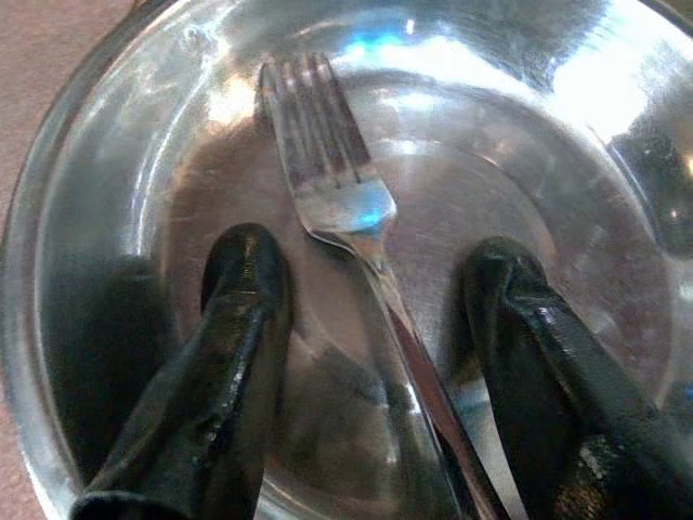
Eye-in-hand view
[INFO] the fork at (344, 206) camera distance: 0.112 m
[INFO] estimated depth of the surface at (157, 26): 0.103 m
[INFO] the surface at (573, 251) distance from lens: 0.124 m
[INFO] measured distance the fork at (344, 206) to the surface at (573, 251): 0.067 m
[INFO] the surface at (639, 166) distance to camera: 0.126 m
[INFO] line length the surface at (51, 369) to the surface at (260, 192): 0.062 m
